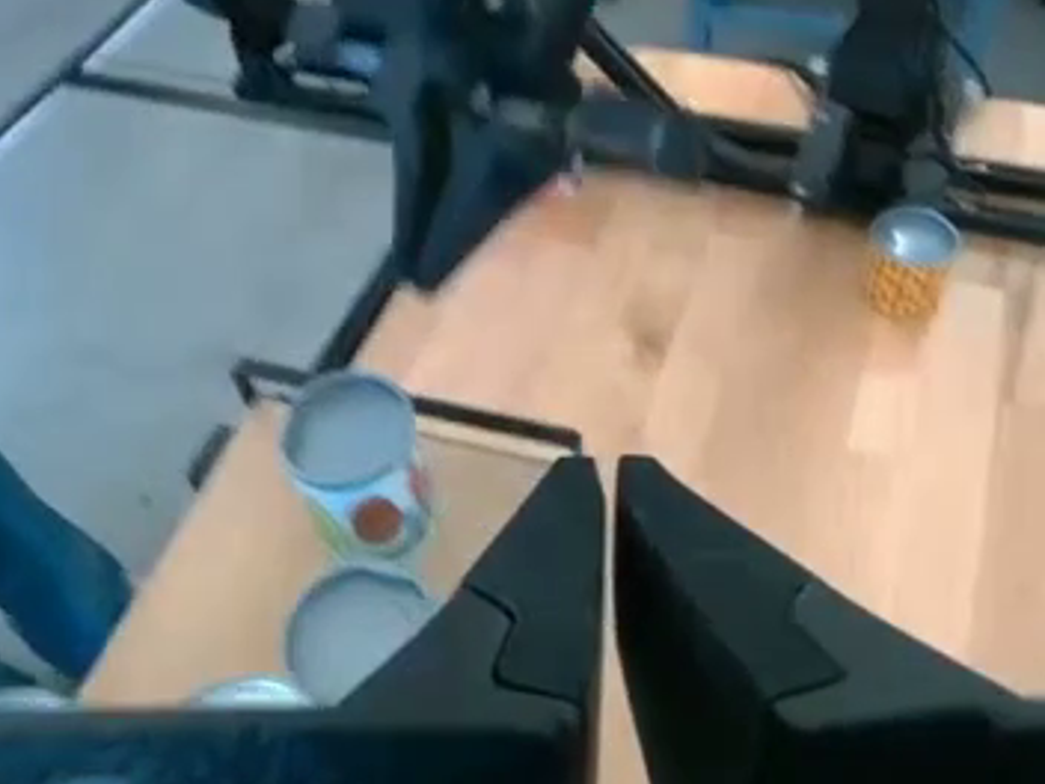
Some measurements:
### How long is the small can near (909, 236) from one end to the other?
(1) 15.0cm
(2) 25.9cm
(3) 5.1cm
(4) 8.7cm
4

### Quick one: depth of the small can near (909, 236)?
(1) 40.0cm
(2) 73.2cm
2

